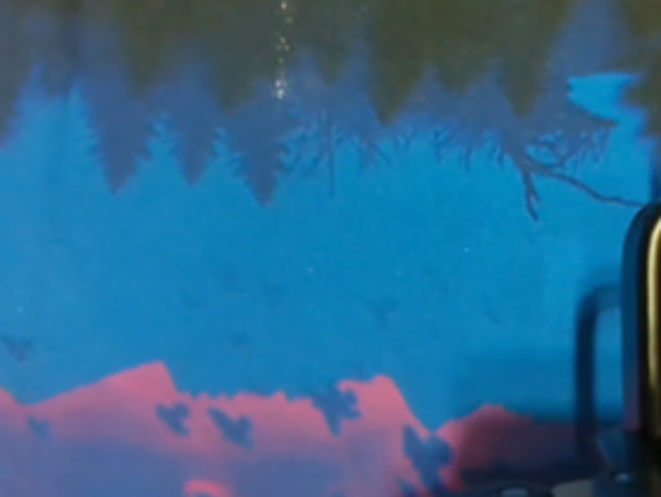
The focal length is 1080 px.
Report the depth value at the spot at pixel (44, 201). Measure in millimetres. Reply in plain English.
The spot at pixel (44, 201) sits about 378 mm away.
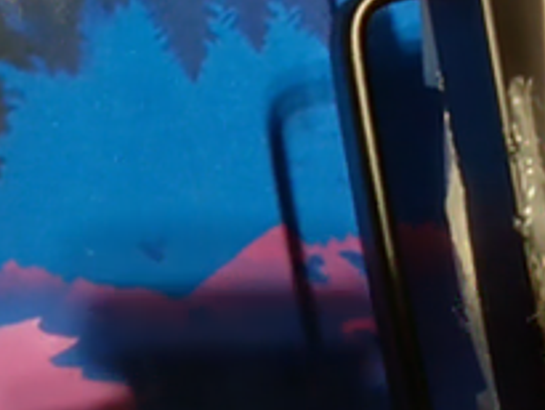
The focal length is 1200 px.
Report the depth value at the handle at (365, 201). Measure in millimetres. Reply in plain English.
The handle at (365, 201) sits about 278 mm away.
